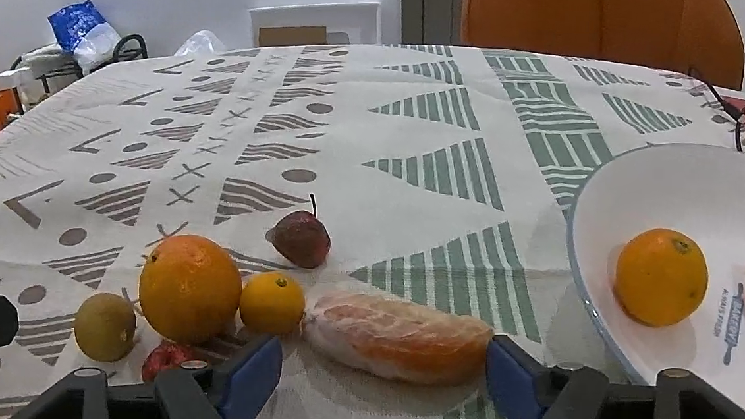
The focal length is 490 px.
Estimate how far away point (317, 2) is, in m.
1.562
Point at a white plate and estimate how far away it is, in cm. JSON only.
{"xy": [718, 178], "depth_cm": 21.4}
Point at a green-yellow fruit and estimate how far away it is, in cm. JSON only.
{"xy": [105, 326], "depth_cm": 16.1}
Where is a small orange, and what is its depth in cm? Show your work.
Location: (273, 303)
Opposite edges: (240, 300), (304, 308)
Size in the image = √((304 - 240)² + (308 - 300)²) = 64 px
Real size ≈ 2.4 cm
Depth = focal length · real size / size in the image = 490 · 2.4 / 64 = 18.4 cm
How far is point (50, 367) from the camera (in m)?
0.164
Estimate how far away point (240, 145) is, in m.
0.299
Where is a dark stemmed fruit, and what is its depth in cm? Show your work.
Location: (301, 238)
Opposite edges: (287, 214), (326, 259)
Size in the image = √((326 - 287)² + (259 - 214)²) = 60 px
Real size ≈ 2.5 cm
Depth = focal length · real size / size in the image = 490 · 2.5 / 60 = 20.4 cm
